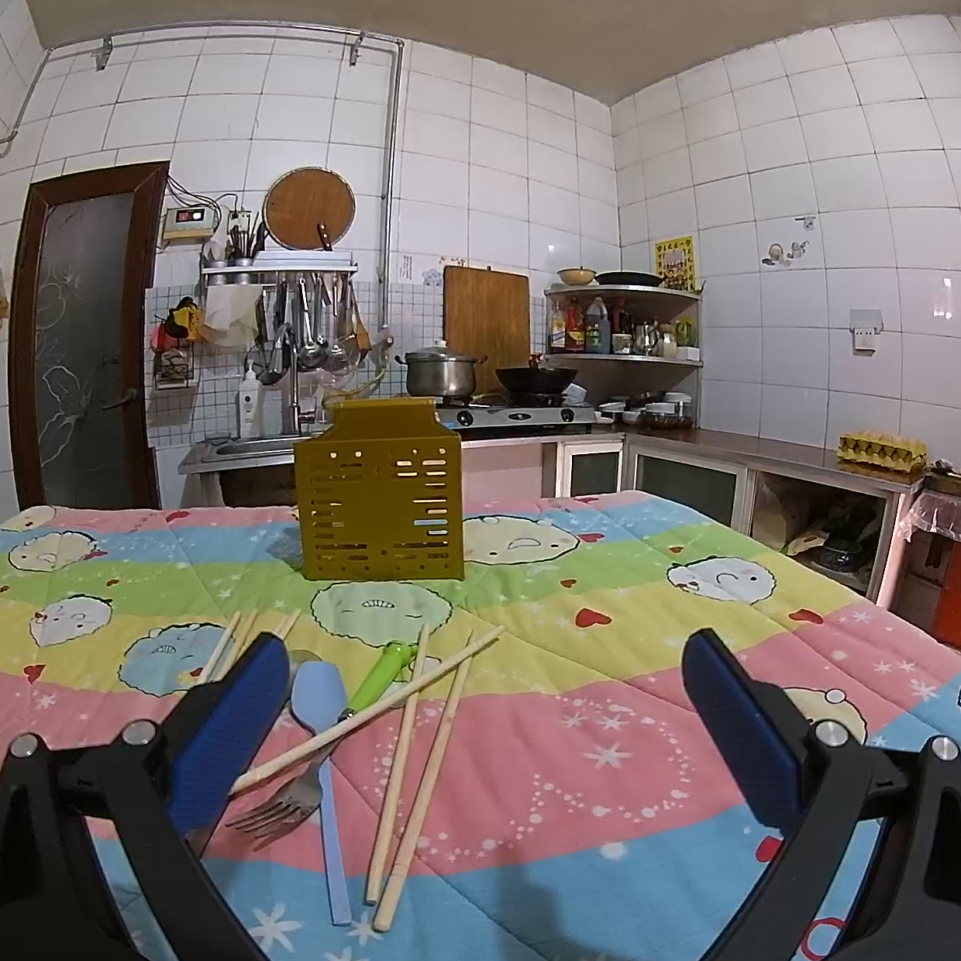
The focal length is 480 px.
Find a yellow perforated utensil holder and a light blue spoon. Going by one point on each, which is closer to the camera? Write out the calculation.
Yellow perforated utensil holder: pixel (382, 498), depth ≈ 41.7 cm
Light blue spoon: pixel (325, 767), depth ≈ 19.5 cm
Compare the depths: 19.5 < 41.7
Closer to the camera: light blue spoon
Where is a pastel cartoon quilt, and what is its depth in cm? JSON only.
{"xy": [636, 759], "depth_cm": 19.7}
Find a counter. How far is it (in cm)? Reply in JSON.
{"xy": [791, 456], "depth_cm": 128.1}
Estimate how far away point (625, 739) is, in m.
0.212
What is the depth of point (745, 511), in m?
1.342
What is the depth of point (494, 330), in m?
2.031
